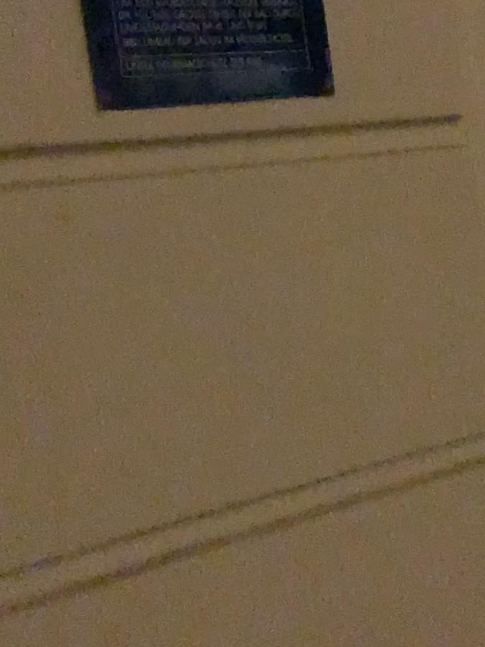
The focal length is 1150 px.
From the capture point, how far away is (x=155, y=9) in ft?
3.69

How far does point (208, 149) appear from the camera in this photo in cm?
117

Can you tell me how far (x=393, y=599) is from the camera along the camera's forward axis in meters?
1.26

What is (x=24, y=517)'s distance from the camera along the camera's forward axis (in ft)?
3.49

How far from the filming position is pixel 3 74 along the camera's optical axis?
1052 mm

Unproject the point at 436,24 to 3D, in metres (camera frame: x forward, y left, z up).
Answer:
(1.33, -0.23, 0.35)

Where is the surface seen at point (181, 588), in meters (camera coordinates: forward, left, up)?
(1.14, 0.06, -0.26)

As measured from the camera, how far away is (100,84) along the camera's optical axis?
3.61 feet

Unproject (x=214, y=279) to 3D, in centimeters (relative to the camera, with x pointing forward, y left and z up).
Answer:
(116, 3, 4)

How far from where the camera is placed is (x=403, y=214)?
1290mm

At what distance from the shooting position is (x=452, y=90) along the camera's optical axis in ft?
4.40

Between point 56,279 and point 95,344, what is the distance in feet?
0.23

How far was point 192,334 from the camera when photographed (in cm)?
115
